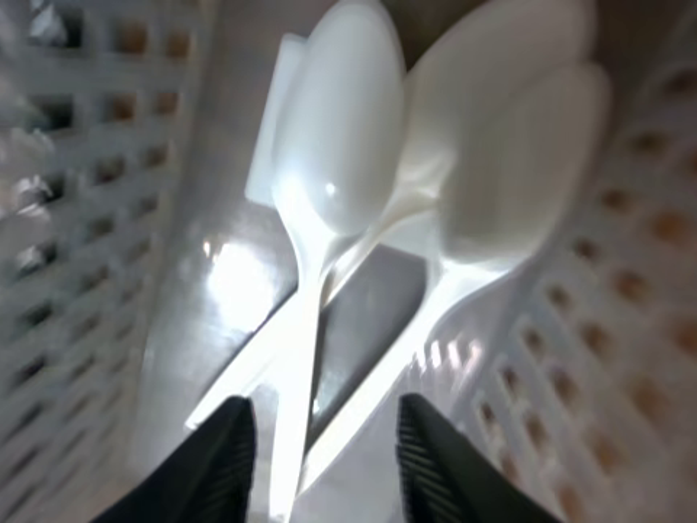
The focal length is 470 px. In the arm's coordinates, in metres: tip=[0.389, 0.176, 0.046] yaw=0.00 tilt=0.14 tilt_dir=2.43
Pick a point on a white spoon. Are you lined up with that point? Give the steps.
White spoon: pixel (511, 186)
Spot straight below the gripper: (338, 308)
Gap right in the image ~ 0.047 m
Gap up in the image ~ 0.041 m
Image right, in the arm's axes = (cos(yaw), sin(yaw)) = (cos(0.00), sin(0.00)) = (1.000, 0.000)
Image up, in the arm's axes = (-sin(yaw), cos(yaw)) = (0.000, 1.000)
Move = gap right * image right + gap up * image up = 0.047 * (1.000, 0.000) + 0.041 * (0.000, 1.000) = (0.047, 0.041) m
Goal = tip + move = (0.389, 0.176) + (0.047, 0.041) = (0.436, 0.217) m
Distance to move = sqrt(0.047**2 + 0.041**2) = 0.062 m
Lined up (within 0.02 m)? 0.062 >= 0.02, so no
